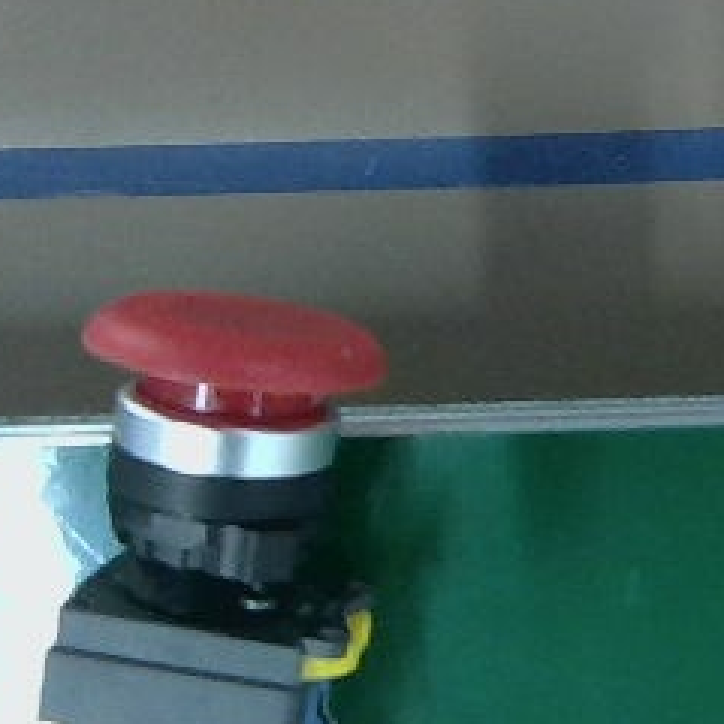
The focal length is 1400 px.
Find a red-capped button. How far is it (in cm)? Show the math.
Pixel: (215, 354)
Edges: (85, 344), (385, 375)
Size in pixels = √((385 - 85)² + (375 - 344)²) = 302 px
Real size ≈ 4.3 cm
Distance = focal length · real size / size in pixels = 1400 · 4.3 / 302 = 19.9 cm
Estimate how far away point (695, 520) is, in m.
0.203
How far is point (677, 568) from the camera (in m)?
0.203
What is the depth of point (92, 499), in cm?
20.7
